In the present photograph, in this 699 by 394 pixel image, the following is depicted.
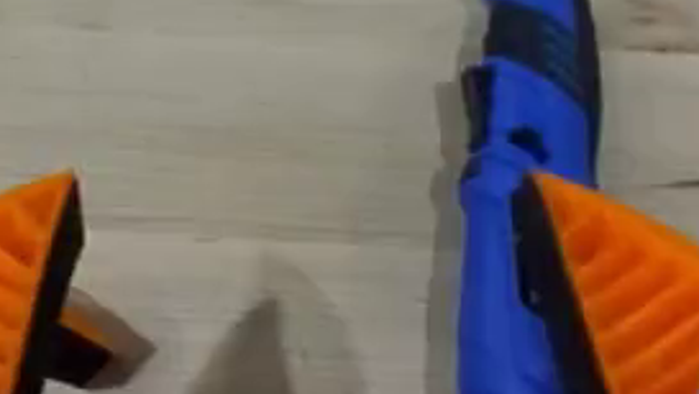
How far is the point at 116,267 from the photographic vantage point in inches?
14.89

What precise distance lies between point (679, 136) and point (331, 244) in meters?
0.153

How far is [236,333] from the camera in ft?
1.222

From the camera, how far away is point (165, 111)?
0.397 m

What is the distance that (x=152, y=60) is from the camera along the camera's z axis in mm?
404

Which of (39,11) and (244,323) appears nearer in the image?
(244,323)

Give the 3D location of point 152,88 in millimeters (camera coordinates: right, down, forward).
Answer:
(-86, -47, 400)

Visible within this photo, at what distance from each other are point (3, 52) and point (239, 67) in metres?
0.105

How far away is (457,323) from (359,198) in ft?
0.228

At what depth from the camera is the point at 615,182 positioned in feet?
1.294

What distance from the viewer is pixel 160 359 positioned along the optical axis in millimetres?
369

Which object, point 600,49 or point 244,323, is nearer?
point 244,323

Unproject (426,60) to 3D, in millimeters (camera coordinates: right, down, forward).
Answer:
(33, -60, 407)

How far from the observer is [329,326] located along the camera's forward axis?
1.229ft

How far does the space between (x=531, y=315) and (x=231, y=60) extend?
16.8 centimetres

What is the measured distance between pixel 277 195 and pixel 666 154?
0.533 feet

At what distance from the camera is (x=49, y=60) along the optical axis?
15.86 inches

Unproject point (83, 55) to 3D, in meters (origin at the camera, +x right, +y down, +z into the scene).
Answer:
(-0.118, -0.063, 0.403)

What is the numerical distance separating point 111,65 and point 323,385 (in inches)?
6.49

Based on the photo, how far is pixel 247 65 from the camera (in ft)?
1.327
